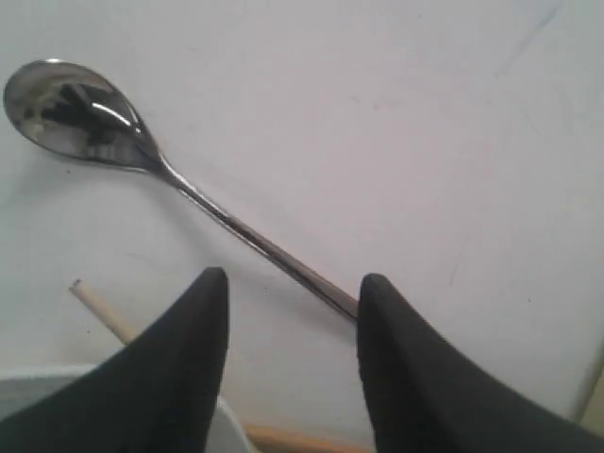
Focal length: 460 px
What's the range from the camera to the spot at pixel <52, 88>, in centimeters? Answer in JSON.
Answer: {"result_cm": 15.0}
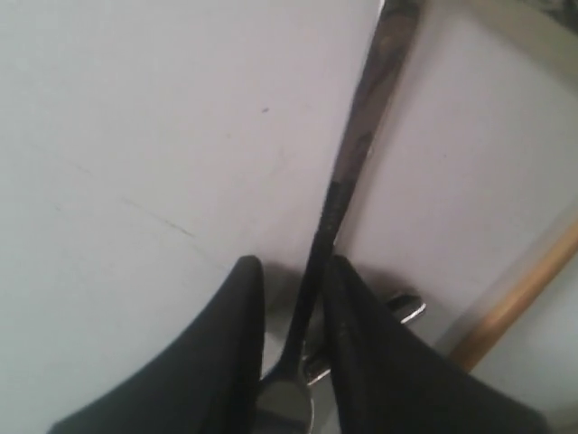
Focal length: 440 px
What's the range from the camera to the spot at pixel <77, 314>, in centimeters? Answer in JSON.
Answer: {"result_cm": 12.3}
